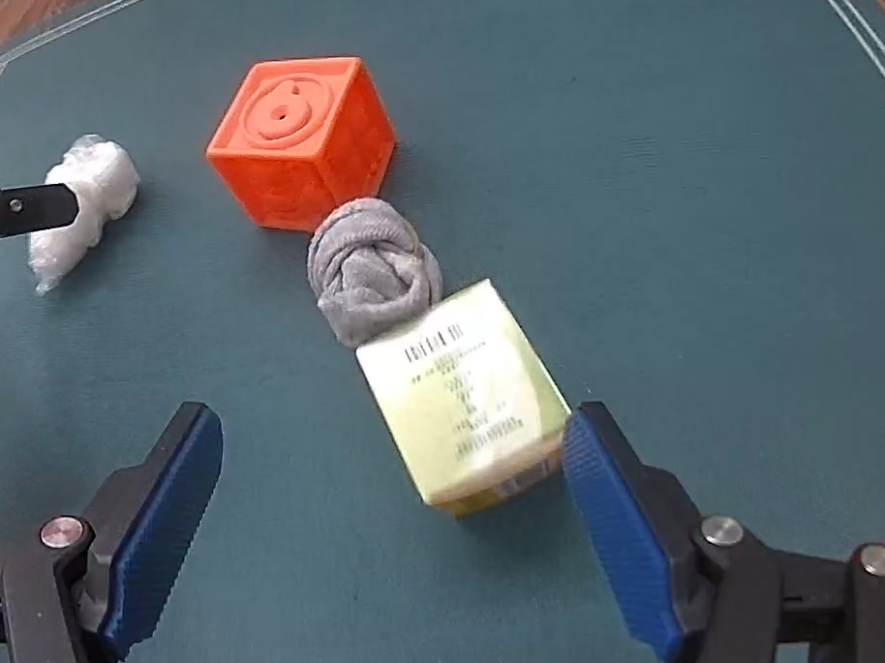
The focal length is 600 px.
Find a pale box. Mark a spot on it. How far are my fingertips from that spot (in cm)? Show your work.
Where the fingertips would meet: pixel (394, 420), depth ≈ 12.9 cm
Pale box: pixel (467, 405), depth ≈ 15.4 cm
Ahead = object depth − fingertip depth = 15.4 − 12.9 = 2.5 cm
Right of the fingertips ≈ 1.9 cm
Down from the fingertips ≈ 0.3 cm
Straight-line distance = √(ahead² + right² + down²) = √(2.5² + 1.9² + 0.3²) = 3.2 cm
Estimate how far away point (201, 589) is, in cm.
18.8
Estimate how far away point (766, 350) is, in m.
0.18
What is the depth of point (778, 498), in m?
0.15
